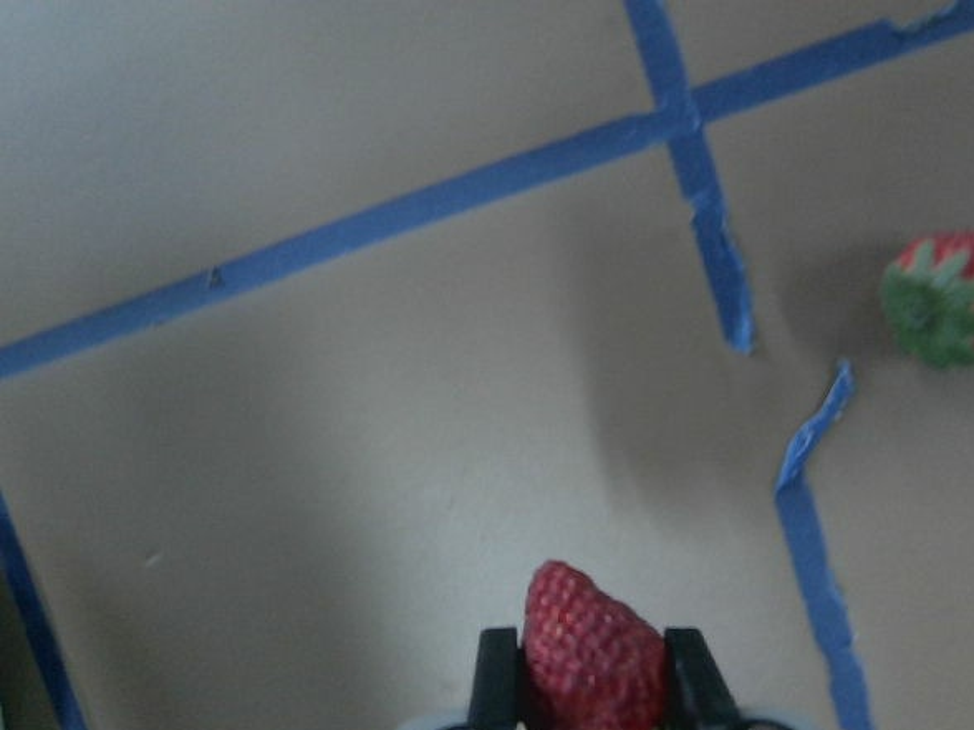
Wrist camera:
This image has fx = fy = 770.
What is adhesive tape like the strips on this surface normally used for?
It is normally used for marking off areas or masking surfaces.
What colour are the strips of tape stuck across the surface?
Blue
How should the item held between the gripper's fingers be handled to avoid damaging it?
Gently, with a light grip
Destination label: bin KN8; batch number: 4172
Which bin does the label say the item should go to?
Bin KN8
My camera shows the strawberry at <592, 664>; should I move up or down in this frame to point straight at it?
up
